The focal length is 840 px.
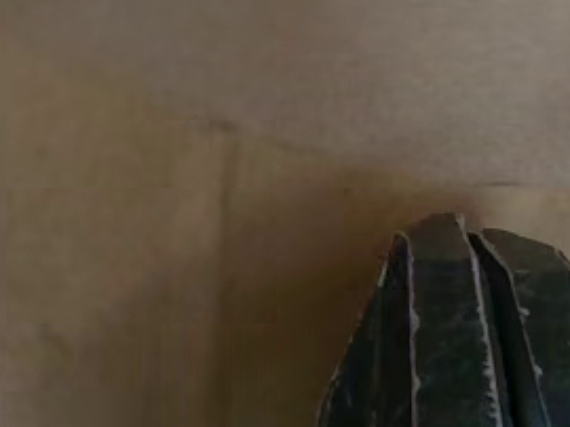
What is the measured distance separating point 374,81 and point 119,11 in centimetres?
3.2

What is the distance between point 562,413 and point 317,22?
0.06 meters

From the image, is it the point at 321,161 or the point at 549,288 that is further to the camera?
the point at 321,161

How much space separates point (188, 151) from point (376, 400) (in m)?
0.04

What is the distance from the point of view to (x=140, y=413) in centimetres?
9.0

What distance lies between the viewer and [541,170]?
0.10 m

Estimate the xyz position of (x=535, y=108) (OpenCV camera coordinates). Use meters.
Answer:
(0.033, -0.014, 0.107)

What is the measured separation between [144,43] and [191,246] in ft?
0.08

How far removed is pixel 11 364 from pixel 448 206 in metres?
0.05

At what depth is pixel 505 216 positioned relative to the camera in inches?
4.02

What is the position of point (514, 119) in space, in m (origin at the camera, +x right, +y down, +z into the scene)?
(0.030, -0.012, 0.106)

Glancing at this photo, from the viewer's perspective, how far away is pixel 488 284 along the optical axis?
0.08 metres

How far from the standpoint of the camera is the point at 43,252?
0.306ft

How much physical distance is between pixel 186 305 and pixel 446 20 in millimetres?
50

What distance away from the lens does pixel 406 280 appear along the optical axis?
76 mm

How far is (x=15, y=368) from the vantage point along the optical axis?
8.9 centimetres

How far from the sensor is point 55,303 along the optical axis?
0.09 metres

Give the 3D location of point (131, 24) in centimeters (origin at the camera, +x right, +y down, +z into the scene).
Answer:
(-1.8, -2.3, 10.3)

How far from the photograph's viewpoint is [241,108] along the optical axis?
0.10 m
